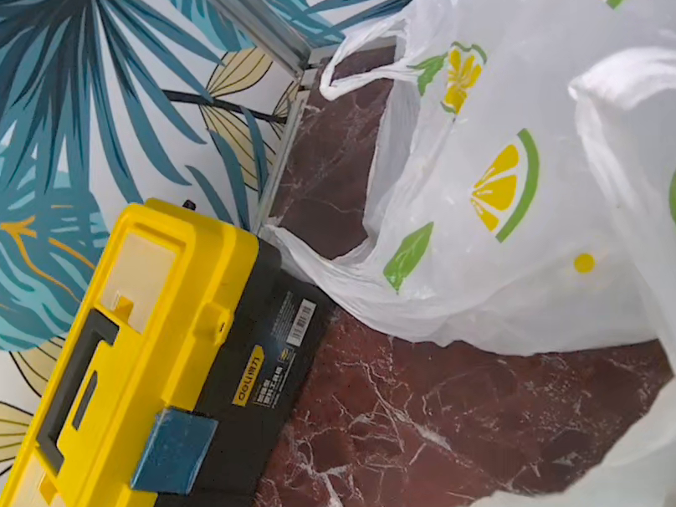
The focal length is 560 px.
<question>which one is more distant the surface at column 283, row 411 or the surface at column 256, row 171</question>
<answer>the surface at column 256, row 171</answer>
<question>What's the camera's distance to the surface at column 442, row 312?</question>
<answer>408 mm</answer>
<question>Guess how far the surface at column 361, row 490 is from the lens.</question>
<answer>480 mm</answer>
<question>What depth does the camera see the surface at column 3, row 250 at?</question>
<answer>552 mm</answer>
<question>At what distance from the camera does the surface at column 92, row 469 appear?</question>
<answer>428 mm</answer>
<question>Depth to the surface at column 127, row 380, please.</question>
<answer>441 mm</answer>
